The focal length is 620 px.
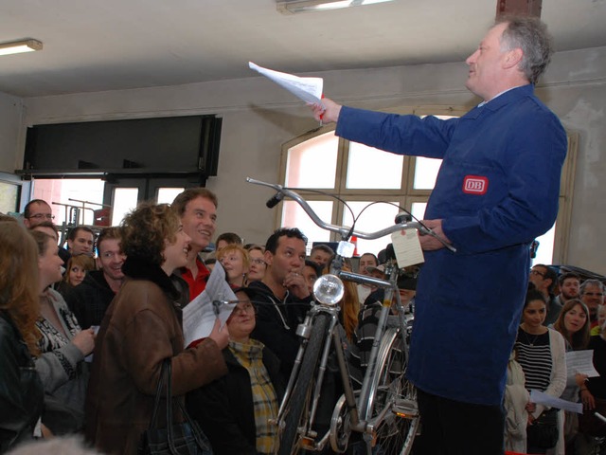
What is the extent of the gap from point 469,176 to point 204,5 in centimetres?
592

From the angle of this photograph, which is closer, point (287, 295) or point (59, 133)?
point (287, 295)

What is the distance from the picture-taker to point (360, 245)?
8086mm

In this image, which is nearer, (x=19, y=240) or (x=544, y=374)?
(x=19, y=240)

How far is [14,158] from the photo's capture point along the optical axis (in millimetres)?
12039

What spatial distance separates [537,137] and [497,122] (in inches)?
5.3

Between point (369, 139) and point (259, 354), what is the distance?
1.19 m

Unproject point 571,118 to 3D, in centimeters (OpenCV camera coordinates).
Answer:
(311, -125, 715)

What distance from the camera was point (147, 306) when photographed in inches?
85.6

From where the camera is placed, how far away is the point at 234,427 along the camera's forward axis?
8.35 ft

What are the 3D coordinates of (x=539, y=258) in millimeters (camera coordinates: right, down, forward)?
(2807, 366, 7344)

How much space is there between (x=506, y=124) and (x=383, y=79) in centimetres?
688

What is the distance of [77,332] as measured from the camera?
2.71 m

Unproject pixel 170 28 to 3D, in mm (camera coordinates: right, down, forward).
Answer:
(-1678, -2520, 7852)

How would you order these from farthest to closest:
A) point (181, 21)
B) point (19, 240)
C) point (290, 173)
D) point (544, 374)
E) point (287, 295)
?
point (290, 173)
point (181, 21)
point (544, 374)
point (287, 295)
point (19, 240)

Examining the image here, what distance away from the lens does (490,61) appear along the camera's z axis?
6.39ft

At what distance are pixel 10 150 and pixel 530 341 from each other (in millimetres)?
10742

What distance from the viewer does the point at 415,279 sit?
3.49 m

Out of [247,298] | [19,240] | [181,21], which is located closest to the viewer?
[19,240]

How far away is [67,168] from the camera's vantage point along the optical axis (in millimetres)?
11266

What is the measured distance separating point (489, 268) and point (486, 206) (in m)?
0.19

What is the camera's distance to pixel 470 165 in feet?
6.10

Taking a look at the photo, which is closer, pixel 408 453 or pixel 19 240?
pixel 19 240
